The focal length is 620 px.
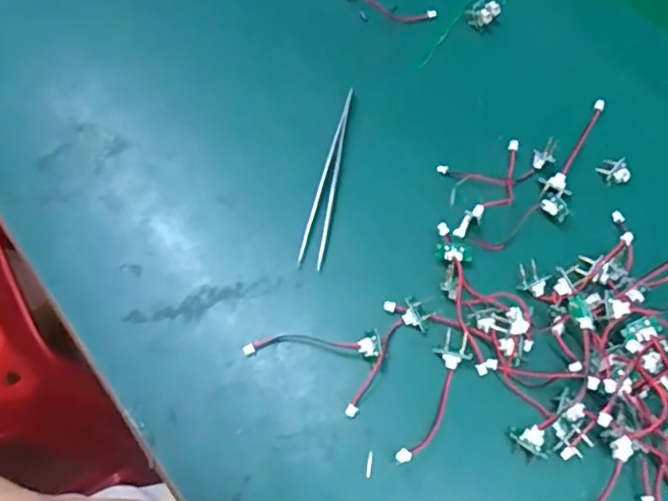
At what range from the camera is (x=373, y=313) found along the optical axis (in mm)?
281

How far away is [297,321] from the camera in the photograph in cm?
28.3

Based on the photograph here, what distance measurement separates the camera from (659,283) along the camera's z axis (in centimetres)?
27.8

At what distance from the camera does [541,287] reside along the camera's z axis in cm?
28.2

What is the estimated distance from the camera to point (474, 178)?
312 millimetres

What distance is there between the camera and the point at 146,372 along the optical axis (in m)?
0.28

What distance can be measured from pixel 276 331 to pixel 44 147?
0.17m

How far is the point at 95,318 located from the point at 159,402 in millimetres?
52

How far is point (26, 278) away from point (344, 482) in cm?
102.6

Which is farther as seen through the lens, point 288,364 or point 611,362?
point 288,364

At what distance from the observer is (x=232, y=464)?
25.9 centimetres

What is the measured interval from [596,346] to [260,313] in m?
0.15

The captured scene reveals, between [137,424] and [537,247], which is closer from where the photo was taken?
[137,424]

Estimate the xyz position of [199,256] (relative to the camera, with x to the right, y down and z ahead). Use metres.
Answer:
(-0.066, 0.003, 0.304)

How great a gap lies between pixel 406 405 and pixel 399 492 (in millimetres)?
35

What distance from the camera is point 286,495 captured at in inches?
9.96

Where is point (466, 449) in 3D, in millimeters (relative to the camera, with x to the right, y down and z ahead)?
(54, 81, 255)

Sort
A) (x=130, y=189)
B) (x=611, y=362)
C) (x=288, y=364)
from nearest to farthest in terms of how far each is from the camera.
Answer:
(x=611, y=362) < (x=288, y=364) < (x=130, y=189)

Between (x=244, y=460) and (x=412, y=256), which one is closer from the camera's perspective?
(x=244, y=460)

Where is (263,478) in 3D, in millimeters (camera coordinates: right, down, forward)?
(-29, 93, 256)

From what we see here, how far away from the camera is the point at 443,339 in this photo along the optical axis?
27.4 cm

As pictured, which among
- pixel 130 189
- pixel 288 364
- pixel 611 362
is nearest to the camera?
pixel 611 362
